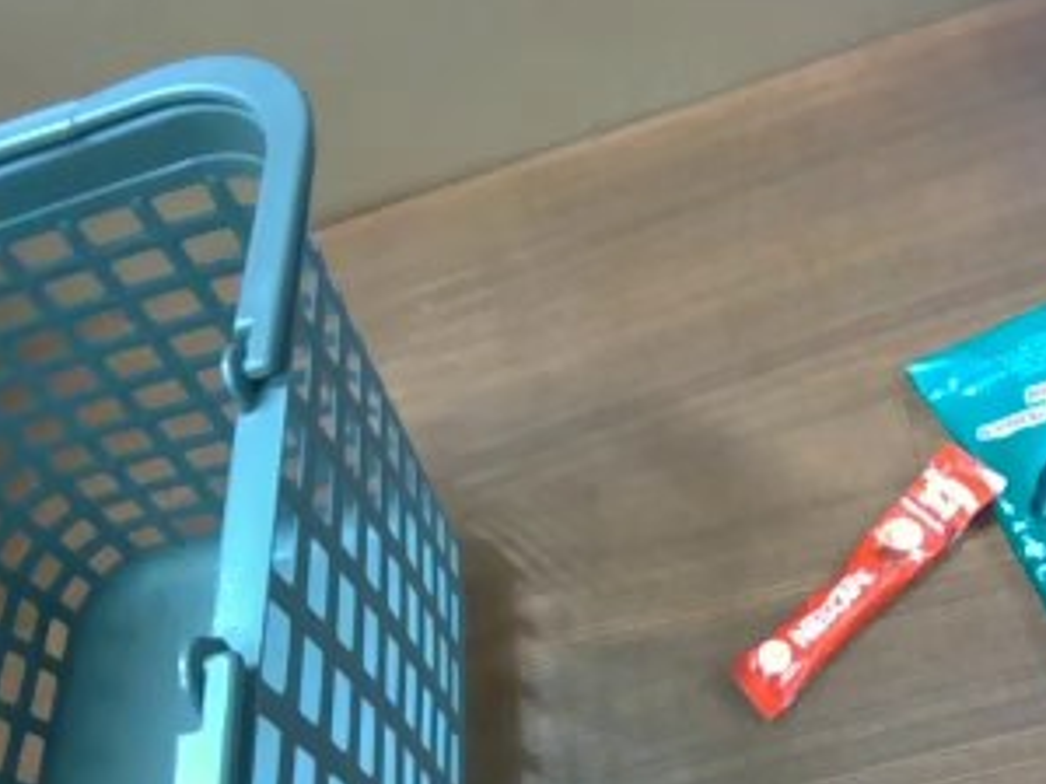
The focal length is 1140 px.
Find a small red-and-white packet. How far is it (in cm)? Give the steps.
Pixel: (907, 540)
Endpoints: (748, 694), (981, 462)
Span in the image = √((981 - 748)² + (694 - 462)²) = 329 px
Physical span ≈ 15.4 cm
Depth = focal length × physical span / span in the image = 1140 × 15.4 / 329 = 53.4 cm
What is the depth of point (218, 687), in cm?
28.1
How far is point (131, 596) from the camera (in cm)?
65.9
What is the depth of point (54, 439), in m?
0.582
